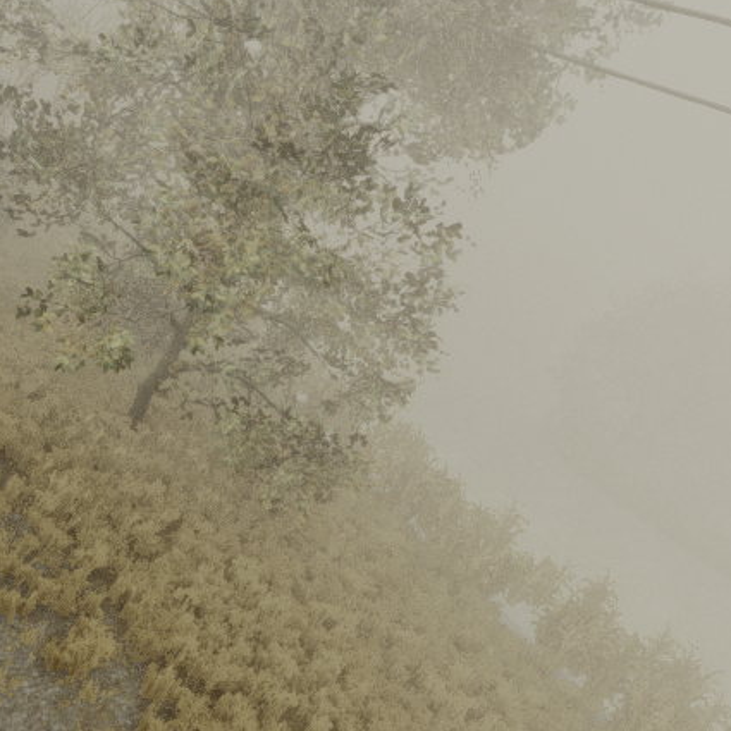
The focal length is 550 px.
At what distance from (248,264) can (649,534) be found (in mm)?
32256

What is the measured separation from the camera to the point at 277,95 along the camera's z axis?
762 cm

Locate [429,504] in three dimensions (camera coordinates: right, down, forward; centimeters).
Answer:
(191, 427, 1670)

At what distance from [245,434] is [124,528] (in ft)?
8.94

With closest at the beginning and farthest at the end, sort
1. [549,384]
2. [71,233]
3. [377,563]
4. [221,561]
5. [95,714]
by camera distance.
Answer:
1. [95,714]
2. [221,561]
3. [377,563]
4. [71,233]
5. [549,384]

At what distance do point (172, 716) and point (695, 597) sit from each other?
87.5 feet

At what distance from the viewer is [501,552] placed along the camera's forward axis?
15.4 m

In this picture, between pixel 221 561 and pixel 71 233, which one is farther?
pixel 71 233

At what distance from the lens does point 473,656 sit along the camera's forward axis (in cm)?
1104

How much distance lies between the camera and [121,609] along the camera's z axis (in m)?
8.33

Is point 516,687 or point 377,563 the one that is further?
point 377,563

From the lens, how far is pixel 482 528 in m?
15.6

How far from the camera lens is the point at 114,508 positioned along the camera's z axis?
937 cm

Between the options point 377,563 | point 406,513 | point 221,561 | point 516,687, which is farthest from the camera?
point 406,513

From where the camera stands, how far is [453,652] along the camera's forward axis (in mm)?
11660

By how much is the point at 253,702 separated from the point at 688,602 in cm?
2387

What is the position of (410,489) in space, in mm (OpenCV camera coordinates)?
(1269, 3620, 15909)

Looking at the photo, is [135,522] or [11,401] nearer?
[135,522]

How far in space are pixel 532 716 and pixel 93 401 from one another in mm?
11397

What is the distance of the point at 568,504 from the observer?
28.9 m

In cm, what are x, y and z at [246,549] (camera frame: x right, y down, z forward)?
(-244, 379, 1109)
